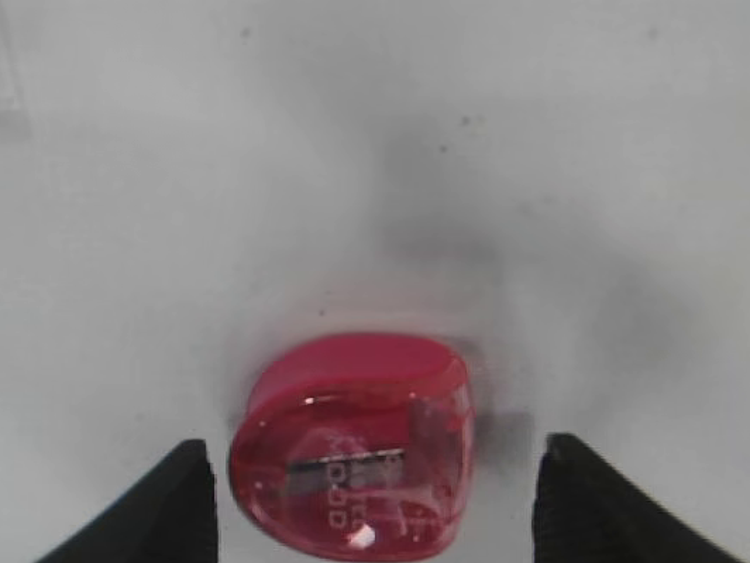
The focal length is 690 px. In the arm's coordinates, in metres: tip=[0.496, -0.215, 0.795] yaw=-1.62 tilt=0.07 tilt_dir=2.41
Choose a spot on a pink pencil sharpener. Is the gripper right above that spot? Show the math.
Pink pencil sharpener: at (348, 448)
Where the gripper would land: (370, 457)
Gap right in the picture ~ -0.003 m
Gap up in the picture ~ 0.008 m
Picture right, in the arm's axes = (cos(yaw), sin(yaw)) = (cos(-1.62), sin(-1.62)) = (-0.049, -0.999)
Picture up, in the arm's axes = (-sin(yaw), cos(yaw)) = (0.999, -0.049)
Move = gap right * picture right + gap up * picture up = -0.003 * (-0.049, -0.999) + 0.008 * (0.999, -0.049) = (0.008, 0.003) m
Goal = tip + move = (0.496, -0.215) + (0.008, 0.003) = (0.504, -0.212) m
Length of the move = sqrt(0.008**2 + 0.003**2) = 0.009 m
Lined up (within 0.02 m)? 0.009 < 0.02, so yes
